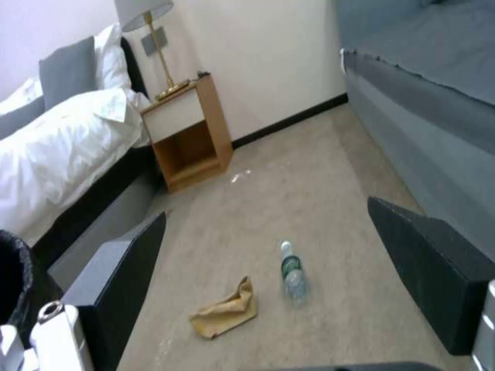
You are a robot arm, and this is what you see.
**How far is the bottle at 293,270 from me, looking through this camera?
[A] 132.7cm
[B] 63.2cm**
B

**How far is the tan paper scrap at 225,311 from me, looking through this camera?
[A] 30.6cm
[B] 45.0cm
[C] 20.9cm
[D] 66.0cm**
D

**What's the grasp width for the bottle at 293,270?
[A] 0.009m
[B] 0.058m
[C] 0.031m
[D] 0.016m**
B

